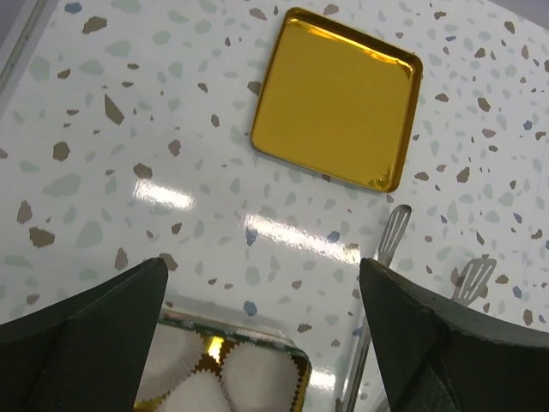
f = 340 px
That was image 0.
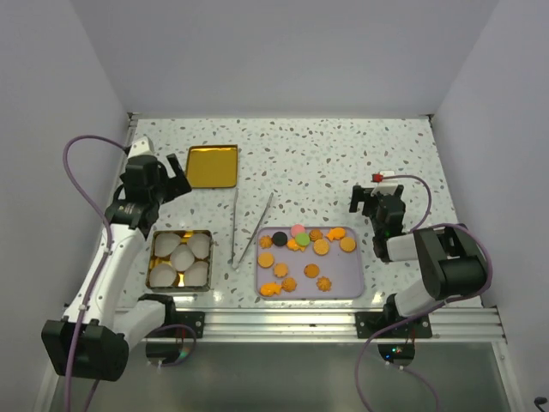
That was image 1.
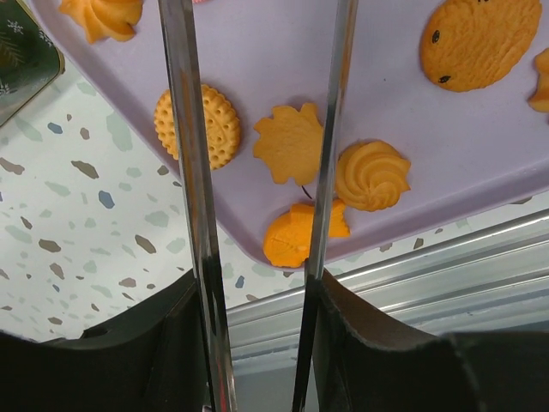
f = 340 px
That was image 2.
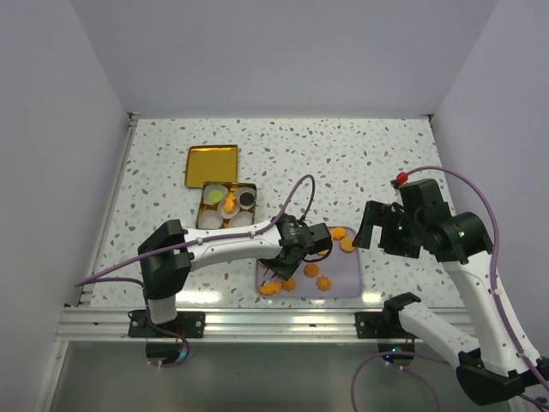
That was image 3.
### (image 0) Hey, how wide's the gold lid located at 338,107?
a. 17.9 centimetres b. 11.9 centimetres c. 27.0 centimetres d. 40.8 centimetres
a.

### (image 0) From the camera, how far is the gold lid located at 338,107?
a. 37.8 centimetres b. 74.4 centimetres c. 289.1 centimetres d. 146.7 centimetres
a.

